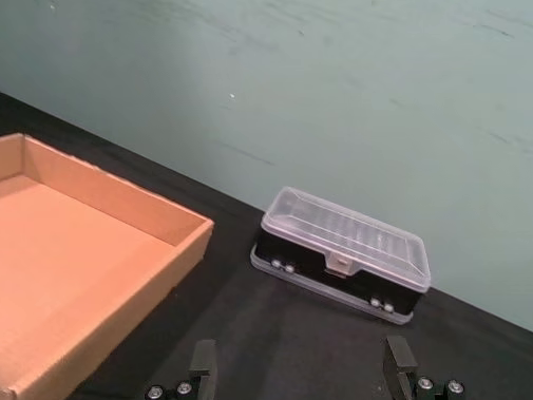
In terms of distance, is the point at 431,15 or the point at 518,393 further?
the point at 431,15

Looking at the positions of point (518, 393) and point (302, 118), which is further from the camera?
point (302, 118)

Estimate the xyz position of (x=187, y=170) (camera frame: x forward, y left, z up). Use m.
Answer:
(0.822, 0.155, 0.058)

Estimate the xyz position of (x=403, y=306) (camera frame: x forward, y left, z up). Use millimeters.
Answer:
(363, -120, -94)

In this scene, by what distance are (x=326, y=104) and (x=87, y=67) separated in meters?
0.482

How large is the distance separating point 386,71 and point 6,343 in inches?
23.19

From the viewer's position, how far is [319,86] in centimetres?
67.8

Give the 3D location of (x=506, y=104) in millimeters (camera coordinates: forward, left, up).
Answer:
(593, -343, 136)

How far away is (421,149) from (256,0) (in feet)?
1.156

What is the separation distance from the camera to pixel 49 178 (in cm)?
38.6

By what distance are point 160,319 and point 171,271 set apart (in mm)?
35

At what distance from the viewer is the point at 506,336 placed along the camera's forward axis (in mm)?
410

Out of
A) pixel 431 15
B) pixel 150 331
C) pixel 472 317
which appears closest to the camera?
pixel 150 331

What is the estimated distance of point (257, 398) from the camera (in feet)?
0.850

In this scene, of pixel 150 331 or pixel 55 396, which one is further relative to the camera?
pixel 150 331

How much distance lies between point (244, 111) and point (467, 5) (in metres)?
0.373

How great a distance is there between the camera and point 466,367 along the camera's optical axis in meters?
0.352

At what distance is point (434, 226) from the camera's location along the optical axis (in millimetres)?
690

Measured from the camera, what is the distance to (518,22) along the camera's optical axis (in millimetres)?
556

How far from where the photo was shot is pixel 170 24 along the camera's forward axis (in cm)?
73.2

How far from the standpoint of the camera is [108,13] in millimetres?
767

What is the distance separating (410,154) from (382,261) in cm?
35.0

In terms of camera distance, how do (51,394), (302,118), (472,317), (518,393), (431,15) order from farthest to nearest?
1. (302,118)
2. (431,15)
3. (472,317)
4. (518,393)
5. (51,394)
